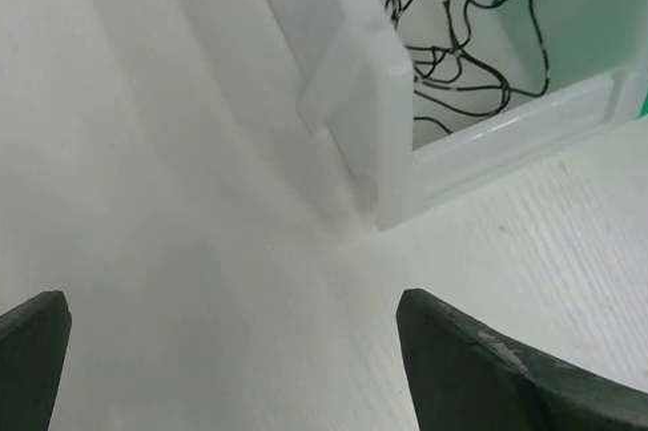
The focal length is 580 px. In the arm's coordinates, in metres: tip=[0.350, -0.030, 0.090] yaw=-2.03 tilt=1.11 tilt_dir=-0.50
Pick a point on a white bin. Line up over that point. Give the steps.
White bin: pixel (606, 3)
Where the gripper would land: (218, 322)
Offset right in the picture ≈ 0.143 m
Offset up in the picture ≈ 0.115 m
Picture right, in the arm's axes = (cos(yaw), sin(yaw)) = (cos(-2.03), sin(-2.03)) = (-0.443, -0.896)
Picture up, in the arm's axes = (-sin(yaw), cos(yaw)) = (0.896, -0.443)
Move = offset right * picture right + offset up * picture up = 0.143 * (-0.443, -0.896) + 0.115 * (0.896, -0.443) = (0.040, -0.179) m
Goal = tip + move = (0.350, -0.030) + (0.040, -0.179) = (0.390, -0.209) m
Distance to move = sqrt(0.040^2 + (-0.179)^2) = 0.183 m
Lined up before the move (within 0.02 m)? 0.183 >= 0.02, so no
